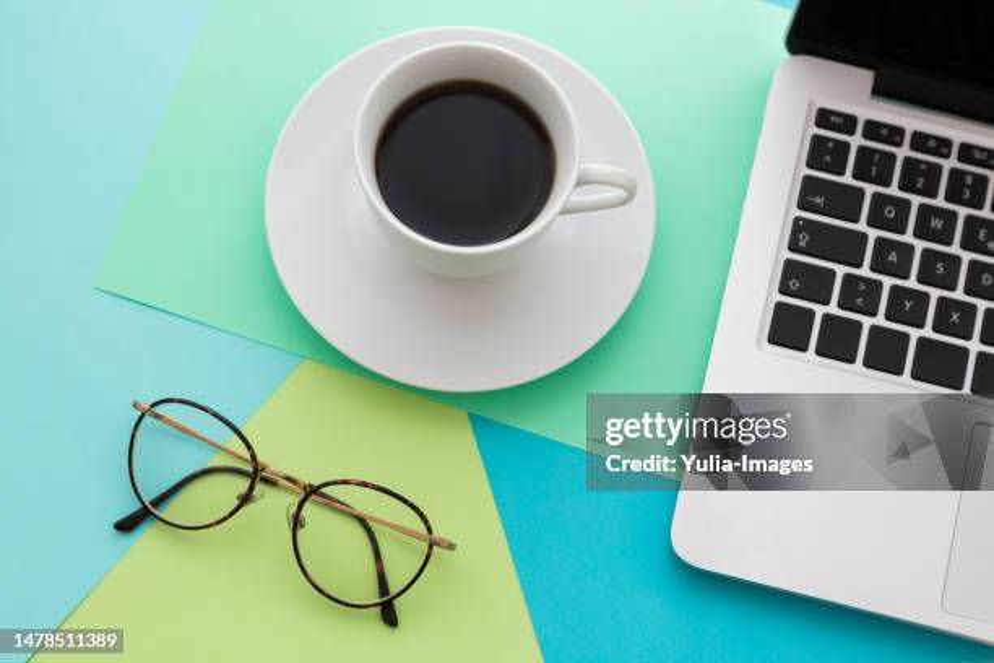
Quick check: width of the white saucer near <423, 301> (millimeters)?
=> The real width of the white saucer near <423, 301> is roughly 147 mm.
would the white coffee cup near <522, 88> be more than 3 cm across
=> Yep.
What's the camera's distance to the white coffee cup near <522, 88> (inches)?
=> Measured from the camera, the white coffee cup near <522, 88> is 20.9 in away.
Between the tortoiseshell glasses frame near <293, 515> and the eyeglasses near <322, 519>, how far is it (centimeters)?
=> The straight-line distance between the eyeglasses near <322, 519> and the tortoiseshell glasses frame near <293, 515> is 1.2 cm.
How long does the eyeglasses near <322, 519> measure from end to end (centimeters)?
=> The span of the eyeglasses near <322, 519> along its longest direction is 12.7 cm.
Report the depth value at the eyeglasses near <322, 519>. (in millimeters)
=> The eyeglasses near <322, 519> lies at roughly 570 mm from the camera.
